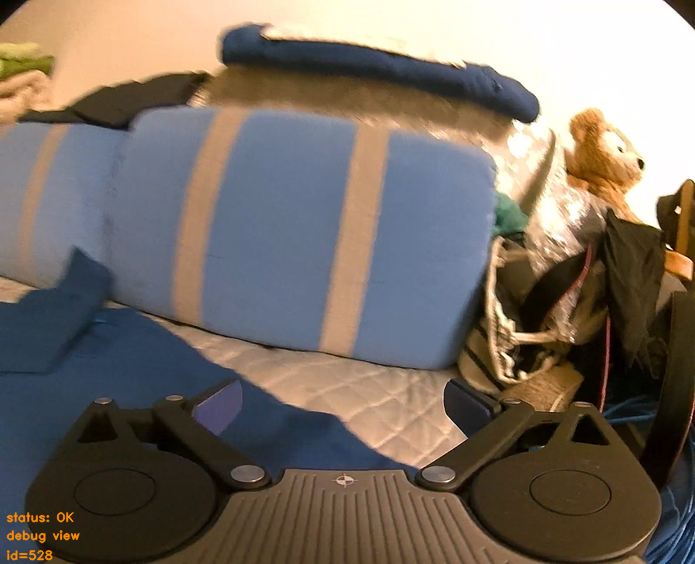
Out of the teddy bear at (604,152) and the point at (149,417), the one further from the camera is the teddy bear at (604,152).
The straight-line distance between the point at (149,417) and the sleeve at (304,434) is 24 cm.
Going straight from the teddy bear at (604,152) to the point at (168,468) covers 80 cm.
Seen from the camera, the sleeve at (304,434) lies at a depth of 29 cm.
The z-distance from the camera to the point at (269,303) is 42 cm.
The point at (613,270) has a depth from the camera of 31 cm.
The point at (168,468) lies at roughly 5 cm from the camera.
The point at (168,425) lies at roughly 7 cm from the camera.
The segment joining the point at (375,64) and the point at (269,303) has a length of 38 cm.
